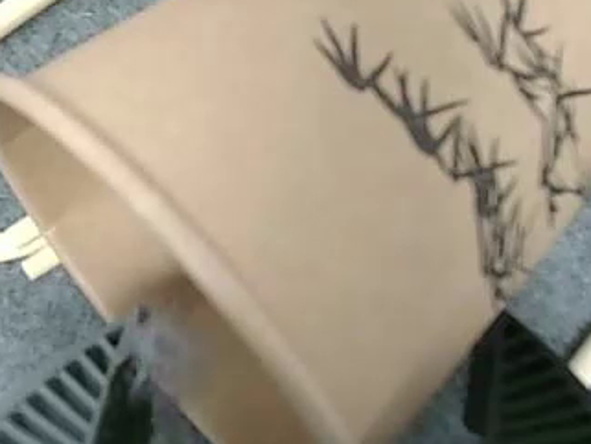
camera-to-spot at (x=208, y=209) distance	0.079 metres.
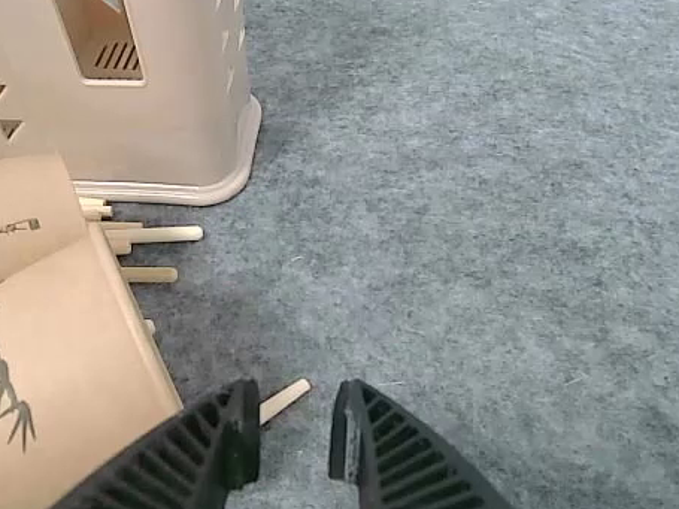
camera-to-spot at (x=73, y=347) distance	0.144 metres.
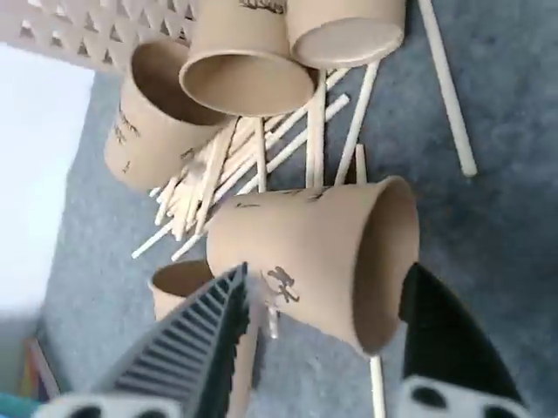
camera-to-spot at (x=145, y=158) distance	0.270 metres.
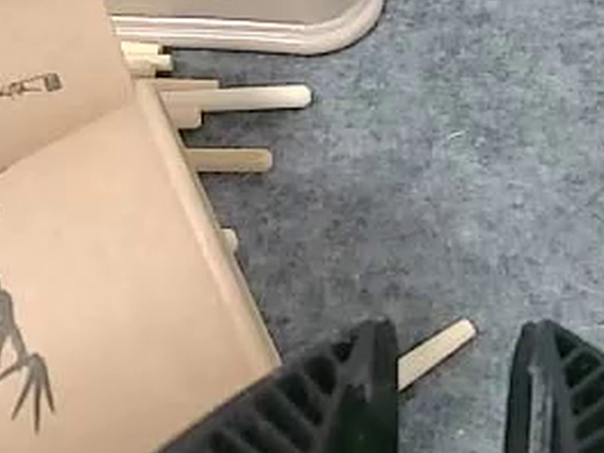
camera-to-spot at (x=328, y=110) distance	0.258 metres.
